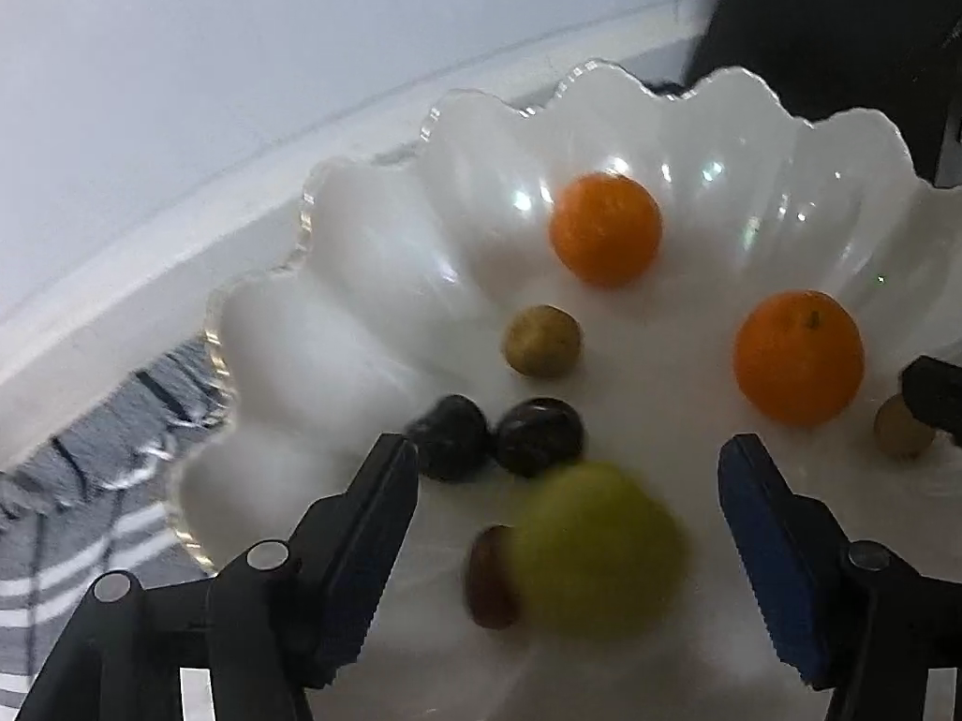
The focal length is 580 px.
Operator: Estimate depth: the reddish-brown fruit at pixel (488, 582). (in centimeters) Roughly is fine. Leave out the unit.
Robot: 15
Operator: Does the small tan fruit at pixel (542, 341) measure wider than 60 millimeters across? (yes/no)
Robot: No
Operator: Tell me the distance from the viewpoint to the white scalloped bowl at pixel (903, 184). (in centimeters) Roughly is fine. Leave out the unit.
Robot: 20
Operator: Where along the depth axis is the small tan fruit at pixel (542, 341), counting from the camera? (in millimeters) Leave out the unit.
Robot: 197
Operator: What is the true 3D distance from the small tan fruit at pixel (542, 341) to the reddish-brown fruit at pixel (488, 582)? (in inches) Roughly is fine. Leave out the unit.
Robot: 3
